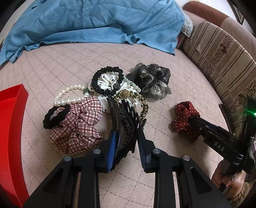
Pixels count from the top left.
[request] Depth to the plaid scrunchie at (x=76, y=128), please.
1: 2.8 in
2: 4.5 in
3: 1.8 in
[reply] 2
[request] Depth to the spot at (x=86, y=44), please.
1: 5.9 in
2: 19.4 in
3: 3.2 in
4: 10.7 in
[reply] 4
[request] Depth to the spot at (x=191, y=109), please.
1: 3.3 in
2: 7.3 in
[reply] 2
